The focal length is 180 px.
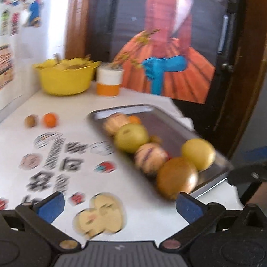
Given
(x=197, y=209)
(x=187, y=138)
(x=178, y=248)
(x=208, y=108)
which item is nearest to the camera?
(x=178, y=248)

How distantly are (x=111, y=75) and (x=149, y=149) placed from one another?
1.104ft

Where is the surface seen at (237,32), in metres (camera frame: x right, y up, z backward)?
(0.632, 0.621, -0.786)

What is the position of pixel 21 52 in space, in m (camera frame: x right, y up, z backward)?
(-0.301, 0.234, -0.375)

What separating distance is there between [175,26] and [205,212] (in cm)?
92.2

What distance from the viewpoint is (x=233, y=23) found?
75.7cm

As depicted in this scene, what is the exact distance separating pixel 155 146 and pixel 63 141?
173 millimetres

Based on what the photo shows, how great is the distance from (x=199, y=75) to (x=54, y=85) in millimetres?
784

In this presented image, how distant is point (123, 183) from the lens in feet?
0.815

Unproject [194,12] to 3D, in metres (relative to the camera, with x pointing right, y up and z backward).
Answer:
(0.331, 0.647, -0.727)

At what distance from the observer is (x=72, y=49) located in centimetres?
58.1

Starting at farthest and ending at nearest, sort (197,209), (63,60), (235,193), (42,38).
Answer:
(63,60), (42,38), (235,193), (197,209)

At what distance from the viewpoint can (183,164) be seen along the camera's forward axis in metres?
0.231

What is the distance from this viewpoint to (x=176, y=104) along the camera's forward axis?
100.3 cm

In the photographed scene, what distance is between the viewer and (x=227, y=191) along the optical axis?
26.3 centimetres

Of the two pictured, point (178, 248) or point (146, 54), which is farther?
point (146, 54)

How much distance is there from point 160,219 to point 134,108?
32.1cm

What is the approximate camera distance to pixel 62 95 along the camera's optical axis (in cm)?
51.3

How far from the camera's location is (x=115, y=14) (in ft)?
2.307

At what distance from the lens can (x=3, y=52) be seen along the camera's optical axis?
285 mm

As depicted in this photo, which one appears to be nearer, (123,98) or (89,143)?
(89,143)

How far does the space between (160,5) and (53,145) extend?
833 mm

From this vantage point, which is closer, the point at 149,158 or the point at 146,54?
the point at 149,158
